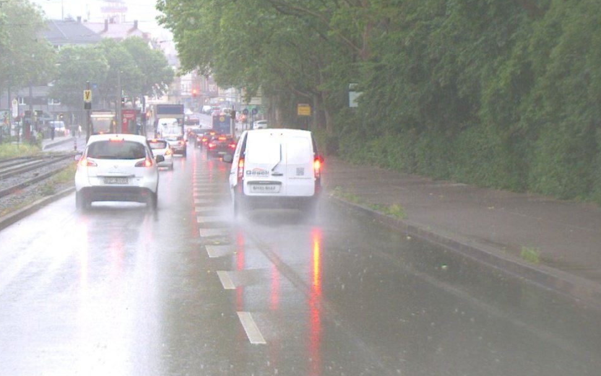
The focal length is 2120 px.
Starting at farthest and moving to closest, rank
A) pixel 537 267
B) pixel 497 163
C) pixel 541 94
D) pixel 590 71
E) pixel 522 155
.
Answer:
pixel 497 163, pixel 522 155, pixel 541 94, pixel 590 71, pixel 537 267

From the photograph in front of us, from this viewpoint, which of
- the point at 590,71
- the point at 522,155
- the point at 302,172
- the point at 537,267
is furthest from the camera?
the point at 522,155

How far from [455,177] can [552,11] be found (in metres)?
12.6

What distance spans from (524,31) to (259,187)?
11.6 meters

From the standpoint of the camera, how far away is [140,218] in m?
45.2

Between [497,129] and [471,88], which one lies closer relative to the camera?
[497,129]

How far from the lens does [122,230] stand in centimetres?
4514

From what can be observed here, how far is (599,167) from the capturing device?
44397 millimetres

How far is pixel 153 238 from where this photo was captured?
45389 mm

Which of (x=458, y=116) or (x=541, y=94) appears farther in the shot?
(x=458, y=116)

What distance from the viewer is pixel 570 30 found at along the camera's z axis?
45.3 m

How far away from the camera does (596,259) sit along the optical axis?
23.4 metres

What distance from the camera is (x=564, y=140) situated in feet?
154

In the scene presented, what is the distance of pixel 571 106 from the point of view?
152 feet

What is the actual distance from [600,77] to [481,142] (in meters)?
19.2

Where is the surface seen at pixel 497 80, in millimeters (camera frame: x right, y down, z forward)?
(5430, -2933, 58984)

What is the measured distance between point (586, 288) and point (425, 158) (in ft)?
189

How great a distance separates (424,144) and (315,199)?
37.2 metres

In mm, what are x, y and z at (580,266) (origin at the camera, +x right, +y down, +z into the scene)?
(2954, 825, 22605)

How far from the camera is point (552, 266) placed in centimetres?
2386

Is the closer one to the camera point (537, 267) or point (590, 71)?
point (537, 267)

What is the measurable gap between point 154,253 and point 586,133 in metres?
9.48

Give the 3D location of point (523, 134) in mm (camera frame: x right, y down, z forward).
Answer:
(5585, -1331, 53513)
